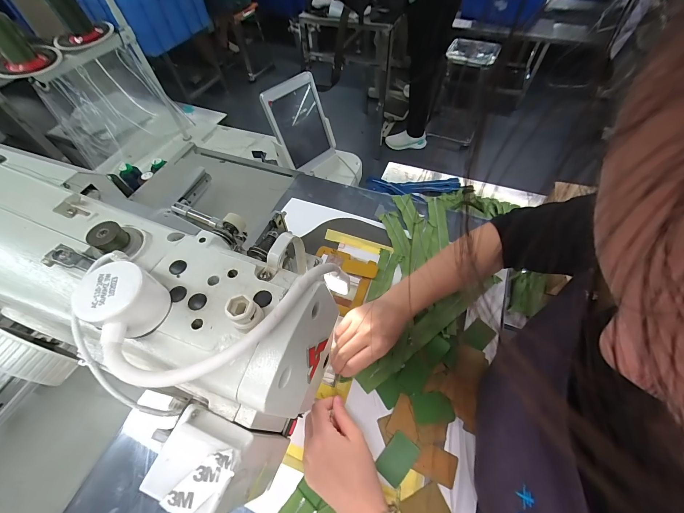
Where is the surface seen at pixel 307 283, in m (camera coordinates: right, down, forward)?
(-0.024, 0.019, 0.199)

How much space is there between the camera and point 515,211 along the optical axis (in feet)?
1.347

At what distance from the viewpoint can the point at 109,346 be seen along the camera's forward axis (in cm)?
15.8

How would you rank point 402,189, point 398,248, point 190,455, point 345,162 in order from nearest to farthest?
point 190,455, point 398,248, point 345,162, point 402,189

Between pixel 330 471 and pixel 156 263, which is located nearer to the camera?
pixel 156 263

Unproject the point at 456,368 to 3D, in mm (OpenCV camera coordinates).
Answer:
(162, 159, 409)

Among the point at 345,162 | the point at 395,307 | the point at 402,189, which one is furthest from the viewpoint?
the point at 402,189

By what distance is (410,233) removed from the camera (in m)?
0.545

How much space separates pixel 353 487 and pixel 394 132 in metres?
2.034

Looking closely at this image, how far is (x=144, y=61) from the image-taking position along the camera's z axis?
0.782m

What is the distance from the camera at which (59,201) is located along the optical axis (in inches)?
10.32

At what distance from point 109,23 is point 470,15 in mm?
1770

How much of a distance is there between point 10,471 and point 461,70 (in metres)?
2.277

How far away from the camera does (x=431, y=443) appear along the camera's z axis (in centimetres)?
36.4

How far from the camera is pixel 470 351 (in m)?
0.421

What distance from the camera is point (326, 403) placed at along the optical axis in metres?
0.354

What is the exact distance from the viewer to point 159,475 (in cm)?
15.5

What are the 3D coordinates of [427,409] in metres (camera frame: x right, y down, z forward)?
(0.113, 0.203, 0.382)

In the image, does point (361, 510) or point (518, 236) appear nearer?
point (361, 510)

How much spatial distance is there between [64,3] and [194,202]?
523mm

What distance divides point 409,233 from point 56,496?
0.612 metres

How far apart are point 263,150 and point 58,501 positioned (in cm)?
83.4

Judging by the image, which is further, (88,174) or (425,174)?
(425,174)
